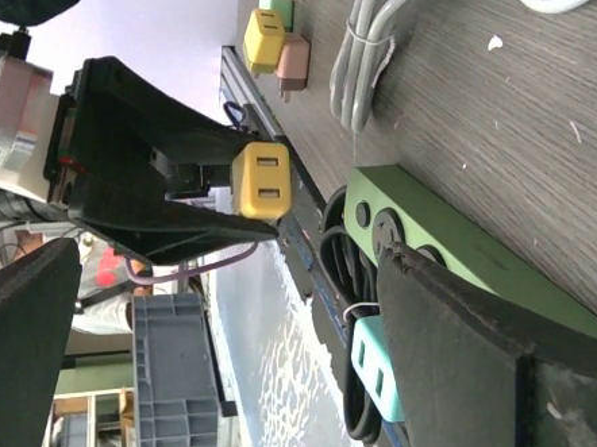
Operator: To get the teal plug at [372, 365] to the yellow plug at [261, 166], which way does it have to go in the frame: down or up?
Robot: Up.
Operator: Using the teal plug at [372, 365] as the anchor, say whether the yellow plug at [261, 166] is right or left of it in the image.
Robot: Left.
